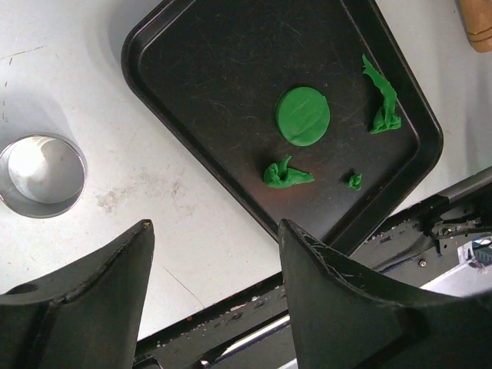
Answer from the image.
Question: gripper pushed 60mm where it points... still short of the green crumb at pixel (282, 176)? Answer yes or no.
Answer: yes

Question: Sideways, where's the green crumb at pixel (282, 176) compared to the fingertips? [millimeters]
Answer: 70 to the right

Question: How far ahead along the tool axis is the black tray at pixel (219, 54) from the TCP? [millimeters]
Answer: 221

